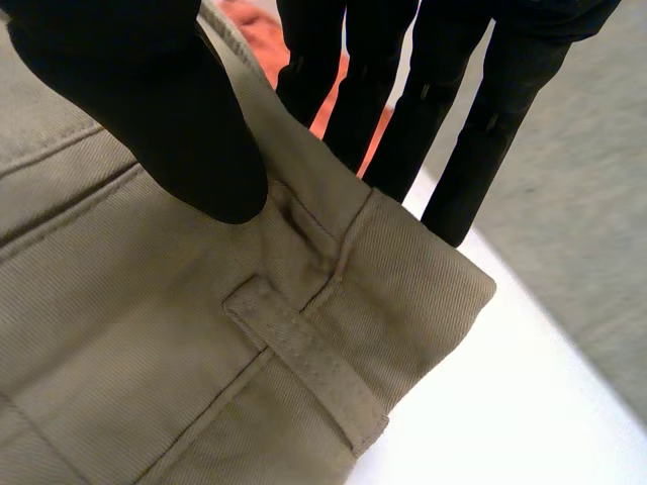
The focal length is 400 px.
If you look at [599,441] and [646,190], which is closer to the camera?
[599,441]

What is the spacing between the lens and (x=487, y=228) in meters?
0.642

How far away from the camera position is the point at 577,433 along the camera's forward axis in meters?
0.328

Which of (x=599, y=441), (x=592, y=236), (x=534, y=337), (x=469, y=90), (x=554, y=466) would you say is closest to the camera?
(x=554, y=466)

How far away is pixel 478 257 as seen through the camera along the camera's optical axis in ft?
1.813

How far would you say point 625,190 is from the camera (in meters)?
0.504

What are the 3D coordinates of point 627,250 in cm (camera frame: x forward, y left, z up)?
(48.9, -38.1, -1.4)

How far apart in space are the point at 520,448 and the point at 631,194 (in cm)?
40.2

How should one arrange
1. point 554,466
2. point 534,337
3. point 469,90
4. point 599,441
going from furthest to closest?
point 469,90, point 534,337, point 599,441, point 554,466

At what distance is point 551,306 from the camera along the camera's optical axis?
543 millimetres

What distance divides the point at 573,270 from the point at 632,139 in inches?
7.20

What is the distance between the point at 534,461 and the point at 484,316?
0.514 ft

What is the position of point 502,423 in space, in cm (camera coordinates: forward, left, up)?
(27.1, -12.6, -12.7)

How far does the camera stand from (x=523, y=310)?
48.9 cm

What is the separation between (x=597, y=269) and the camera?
509 millimetres

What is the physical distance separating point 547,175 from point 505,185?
0.206 feet

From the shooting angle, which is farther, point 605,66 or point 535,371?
point 605,66

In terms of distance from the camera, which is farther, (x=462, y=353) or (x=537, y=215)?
(x=537, y=215)

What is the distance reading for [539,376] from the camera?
1.208 feet

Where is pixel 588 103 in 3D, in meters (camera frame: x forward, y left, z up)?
(0.560, -0.382, 0.193)

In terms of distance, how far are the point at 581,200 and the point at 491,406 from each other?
1.287 feet

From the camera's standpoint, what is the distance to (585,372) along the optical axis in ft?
1.516
